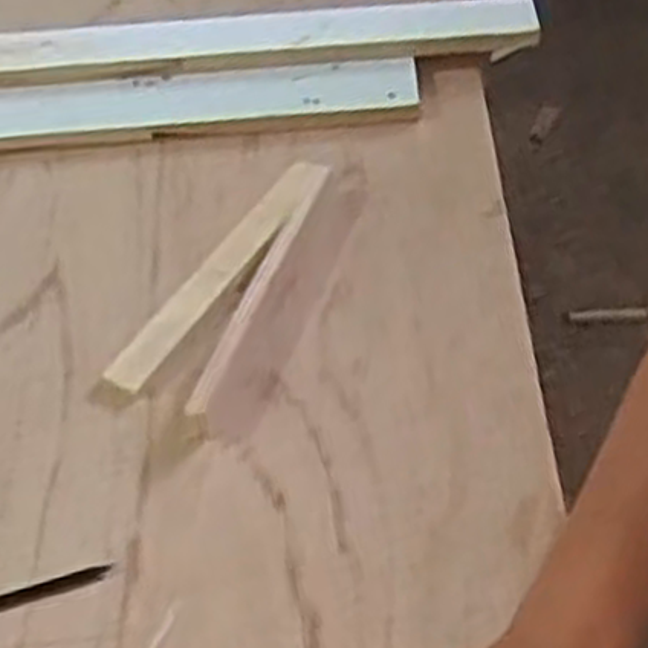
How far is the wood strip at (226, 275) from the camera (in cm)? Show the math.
Opposite edges: (318, 163), (115, 388)
True size ≈ 23.2 cm
Apparent size = √((318 − 115)² + (388 − 163)²) = 303 px
Focal length ≈ 1150 px
Distance = focal length × true size ÷ apparent size = 1150 × 23.2 ÷ 303 = 88.1 cm
